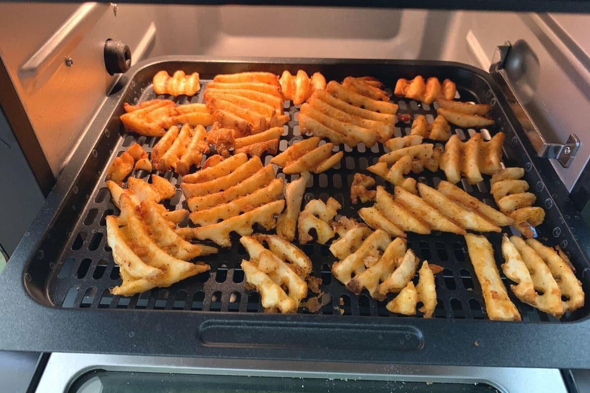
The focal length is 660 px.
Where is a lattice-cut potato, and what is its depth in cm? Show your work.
Location: (490, 279)
Edges: (471, 233), (506, 320)
Size in pixels = √((506 − 471)² + (320 − 233)²) = 94 px
True size ≈ 4.4 cm
Distance from the camera = focal length × true size / size in pixels = 660 × 4.4 / 94 = 30.9 cm
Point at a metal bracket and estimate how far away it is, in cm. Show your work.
Location: (524, 115)
Edges: (492, 58), (566, 167)
Size in pixels = √((566 − 492)² + (167 − 58)²) = 132 px
True size ≈ 7.5 cm
Distance from the camera = focal length × true size / size in pixels = 660 × 7.5 / 132 = 37.5 cm
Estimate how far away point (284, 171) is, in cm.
36.3
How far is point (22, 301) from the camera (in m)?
0.289
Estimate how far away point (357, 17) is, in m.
0.495
